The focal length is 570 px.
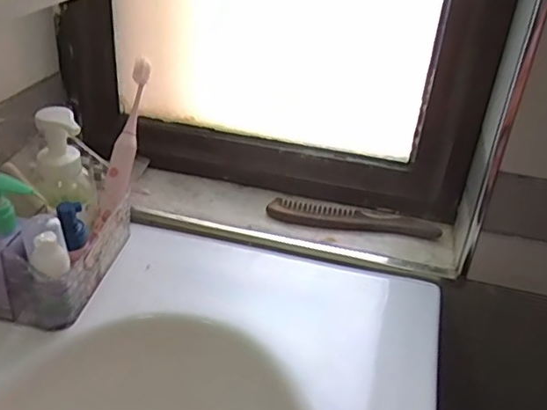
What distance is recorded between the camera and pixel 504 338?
0.62m

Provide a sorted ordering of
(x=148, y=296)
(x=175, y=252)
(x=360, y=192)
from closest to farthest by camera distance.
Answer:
1. (x=148, y=296)
2. (x=175, y=252)
3. (x=360, y=192)

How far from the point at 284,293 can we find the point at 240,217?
4.98 inches

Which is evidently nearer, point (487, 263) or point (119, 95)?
point (487, 263)

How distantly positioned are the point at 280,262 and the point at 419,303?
0.15 m

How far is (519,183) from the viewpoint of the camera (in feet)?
1.77

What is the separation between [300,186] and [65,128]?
1.002 feet

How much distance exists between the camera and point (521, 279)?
591 millimetres

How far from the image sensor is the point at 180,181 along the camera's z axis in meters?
0.74

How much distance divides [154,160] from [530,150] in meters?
0.44

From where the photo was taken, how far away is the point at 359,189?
71.1 centimetres

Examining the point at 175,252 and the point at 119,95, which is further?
the point at 119,95

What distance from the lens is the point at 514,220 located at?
0.56 m

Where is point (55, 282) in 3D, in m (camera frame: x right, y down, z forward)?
(-0.189, 0.068, 0.485)

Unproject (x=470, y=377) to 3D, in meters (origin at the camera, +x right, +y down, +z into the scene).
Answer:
(0.215, 0.189, 0.644)

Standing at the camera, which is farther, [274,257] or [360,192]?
[360,192]

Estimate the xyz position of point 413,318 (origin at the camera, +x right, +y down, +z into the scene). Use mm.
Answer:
(134, 109, 562)

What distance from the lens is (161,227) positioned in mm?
673

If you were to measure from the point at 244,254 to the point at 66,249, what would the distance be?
8.09 inches

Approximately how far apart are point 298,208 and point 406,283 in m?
0.16

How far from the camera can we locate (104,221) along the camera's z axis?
0.59 m

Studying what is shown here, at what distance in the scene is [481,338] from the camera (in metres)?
0.63

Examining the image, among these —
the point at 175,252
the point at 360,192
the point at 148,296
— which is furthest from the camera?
the point at 360,192
